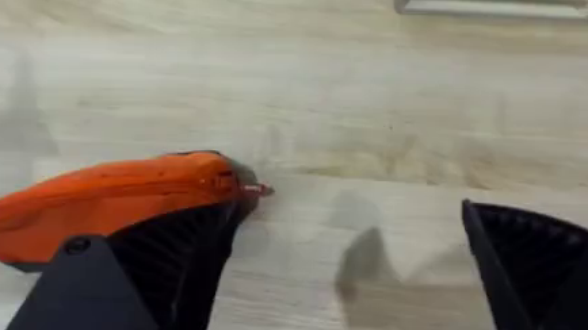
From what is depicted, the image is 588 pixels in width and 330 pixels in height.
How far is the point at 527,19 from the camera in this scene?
1.457ft

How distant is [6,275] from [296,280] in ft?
0.942

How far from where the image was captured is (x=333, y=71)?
479mm

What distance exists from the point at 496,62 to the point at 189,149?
0.303 m

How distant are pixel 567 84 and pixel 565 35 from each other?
0.157 feet

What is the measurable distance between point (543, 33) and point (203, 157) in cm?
32.7

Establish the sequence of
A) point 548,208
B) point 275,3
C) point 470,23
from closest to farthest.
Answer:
point 548,208 < point 470,23 < point 275,3

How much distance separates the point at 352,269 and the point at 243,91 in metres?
0.204

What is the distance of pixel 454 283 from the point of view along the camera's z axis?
0.407m

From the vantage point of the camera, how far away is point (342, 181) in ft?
1.481

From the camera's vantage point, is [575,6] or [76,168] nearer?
[575,6]

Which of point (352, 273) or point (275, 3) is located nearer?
point (352, 273)

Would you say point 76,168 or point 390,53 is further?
point 76,168

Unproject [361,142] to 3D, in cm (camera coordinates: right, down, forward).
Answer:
(6.2, -2.1, 45.6)

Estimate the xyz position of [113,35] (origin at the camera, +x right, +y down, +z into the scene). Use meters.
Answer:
(-0.189, -0.137, 0.547)

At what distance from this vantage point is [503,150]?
423 mm

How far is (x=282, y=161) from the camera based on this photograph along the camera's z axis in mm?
470

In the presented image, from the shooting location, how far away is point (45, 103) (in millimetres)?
546

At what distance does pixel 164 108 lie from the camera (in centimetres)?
51.2

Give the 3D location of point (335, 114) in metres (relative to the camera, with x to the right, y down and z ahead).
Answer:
(0.040, -0.048, 0.468)

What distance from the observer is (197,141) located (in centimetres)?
49.5

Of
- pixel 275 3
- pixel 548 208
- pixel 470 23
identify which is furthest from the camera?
pixel 275 3

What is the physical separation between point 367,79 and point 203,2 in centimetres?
19.5
